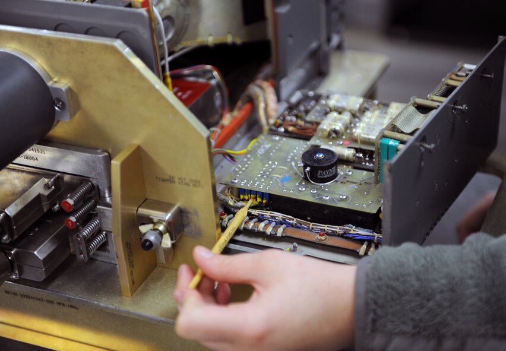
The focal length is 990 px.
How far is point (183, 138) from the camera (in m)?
0.889
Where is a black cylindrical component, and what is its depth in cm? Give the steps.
Position in the image: (319, 165)
Edge pixels: (304, 151), (334, 179)
Span in pixels = √((334 - 304)² + (179 - 151)²) = 41 px
True span ≈ 3.9 cm
Distance from the camera = focal length × true span / span in pixels = 990 × 3.9 / 41 = 94.2 cm
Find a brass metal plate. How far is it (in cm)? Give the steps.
Position in the image: (127, 220)
Edge pixels: (126, 148), (132, 294)
Span in pixels = √((132 - 126)² + (294 - 148)²) = 146 px
True span ≈ 13.5 cm
Distance from the camera = focal length × true span / span in pixels = 990 × 13.5 / 146 = 91.5 cm
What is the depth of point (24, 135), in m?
0.899
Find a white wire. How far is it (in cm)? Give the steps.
Position in the image: (163, 38)
Edge pixels: (155, 7), (168, 72)
Span in pixels = √((168 - 155)² + (72 - 7)²) = 66 px
True span ≈ 6.7 cm
Distance from the camera = focal length × true span / span in pixels = 990 × 6.7 / 66 = 100.5 cm
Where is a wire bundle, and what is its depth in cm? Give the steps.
Position in the image: (303, 223)
Edge pixels: (218, 198), (382, 240)
Span in pixels = √((382 - 218)² + (240 - 198)²) = 169 px
True span ≈ 16.1 cm
Distance from the camera = focal length × true span / span in pixels = 990 × 16.1 / 169 = 94.3 cm
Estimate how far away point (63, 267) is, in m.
0.975
